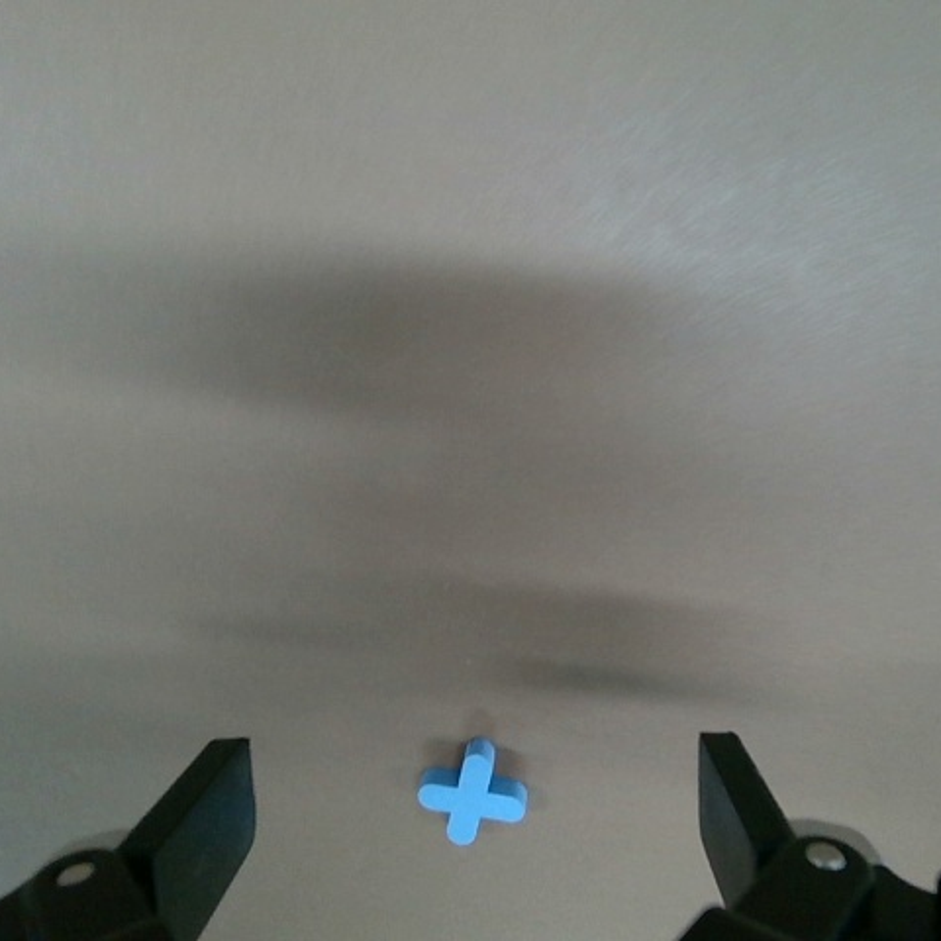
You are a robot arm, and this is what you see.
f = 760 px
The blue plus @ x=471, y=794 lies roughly 54 millimeters from the fingertips.
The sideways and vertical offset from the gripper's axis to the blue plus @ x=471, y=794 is 4 millimeters to the left and 34 millimeters down.
